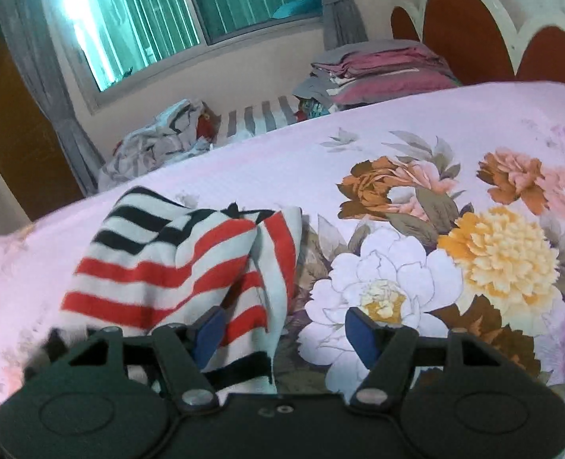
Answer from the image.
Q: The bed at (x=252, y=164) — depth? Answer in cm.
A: Estimated at 41.2 cm.
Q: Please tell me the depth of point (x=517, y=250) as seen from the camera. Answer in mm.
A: Depth: 187 mm.
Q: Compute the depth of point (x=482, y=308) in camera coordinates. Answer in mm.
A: It's about 168 mm away.
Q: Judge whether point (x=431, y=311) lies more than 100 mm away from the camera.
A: Yep.
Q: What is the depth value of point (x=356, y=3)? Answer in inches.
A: About 52.4 in.
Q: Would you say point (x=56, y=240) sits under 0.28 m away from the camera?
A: Nope.
